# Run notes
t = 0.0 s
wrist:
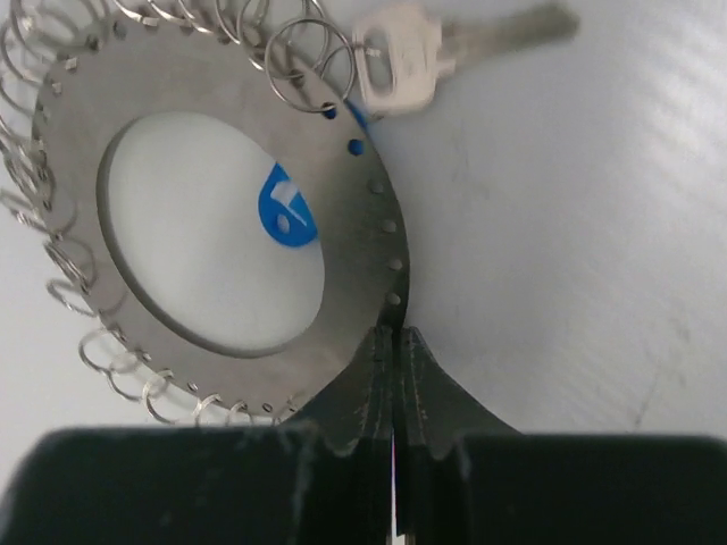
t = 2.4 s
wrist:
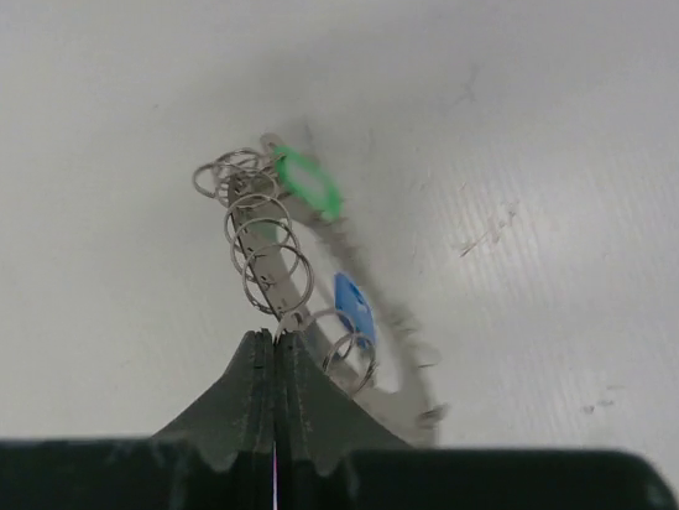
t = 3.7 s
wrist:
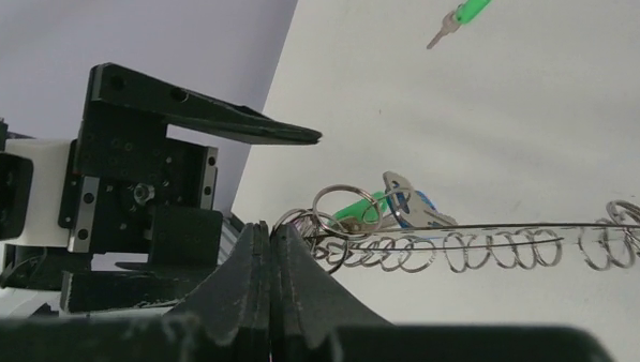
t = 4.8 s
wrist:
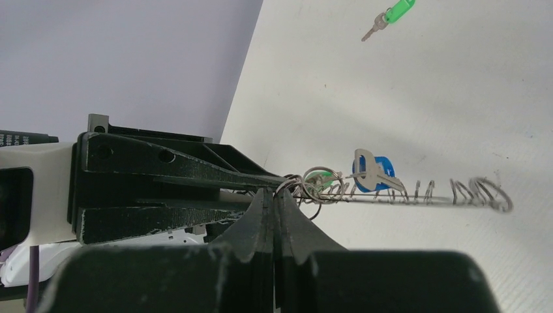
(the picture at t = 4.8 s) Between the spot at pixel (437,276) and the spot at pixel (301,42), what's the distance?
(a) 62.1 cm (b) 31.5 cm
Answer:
(a) 62.1 cm
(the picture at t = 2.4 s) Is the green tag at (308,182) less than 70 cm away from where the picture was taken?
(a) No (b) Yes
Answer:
(b) Yes
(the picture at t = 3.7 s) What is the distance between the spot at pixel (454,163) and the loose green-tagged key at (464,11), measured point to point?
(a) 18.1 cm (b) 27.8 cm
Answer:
(a) 18.1 cm
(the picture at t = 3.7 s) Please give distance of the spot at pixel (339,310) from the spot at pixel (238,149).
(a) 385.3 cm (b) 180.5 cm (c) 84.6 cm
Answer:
(c) 84.6 cm
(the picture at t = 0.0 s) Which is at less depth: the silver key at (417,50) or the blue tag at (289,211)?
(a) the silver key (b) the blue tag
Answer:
(a) the silver key
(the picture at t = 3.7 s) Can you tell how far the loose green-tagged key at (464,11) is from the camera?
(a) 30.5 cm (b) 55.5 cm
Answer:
(b) 55.5 cm
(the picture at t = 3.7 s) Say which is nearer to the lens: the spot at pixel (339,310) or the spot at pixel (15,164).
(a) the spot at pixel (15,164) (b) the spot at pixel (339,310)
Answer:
(b) the spot at pixel (339,310)
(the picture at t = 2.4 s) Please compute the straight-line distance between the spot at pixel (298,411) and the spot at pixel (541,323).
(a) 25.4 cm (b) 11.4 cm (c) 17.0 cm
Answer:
(a) 25.4 cm
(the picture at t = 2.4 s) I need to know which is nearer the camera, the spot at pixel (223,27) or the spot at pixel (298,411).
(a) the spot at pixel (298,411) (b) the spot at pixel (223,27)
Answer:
(a) the spot at pixel (298,411)
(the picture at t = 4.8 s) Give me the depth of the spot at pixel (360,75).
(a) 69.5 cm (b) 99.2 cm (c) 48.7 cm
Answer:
(c) 48.7 cm
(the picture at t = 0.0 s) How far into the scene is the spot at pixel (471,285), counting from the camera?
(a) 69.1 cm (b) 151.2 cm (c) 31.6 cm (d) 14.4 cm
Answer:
(d) 14.4 cm
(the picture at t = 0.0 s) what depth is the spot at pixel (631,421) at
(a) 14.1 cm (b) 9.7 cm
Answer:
(a) 14.1 cm
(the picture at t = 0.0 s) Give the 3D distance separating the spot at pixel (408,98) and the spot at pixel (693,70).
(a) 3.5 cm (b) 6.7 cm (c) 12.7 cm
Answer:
(b) 6.7 cm
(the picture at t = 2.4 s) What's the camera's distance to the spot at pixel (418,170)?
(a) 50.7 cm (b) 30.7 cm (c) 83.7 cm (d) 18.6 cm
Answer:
(b) 30.7 cm
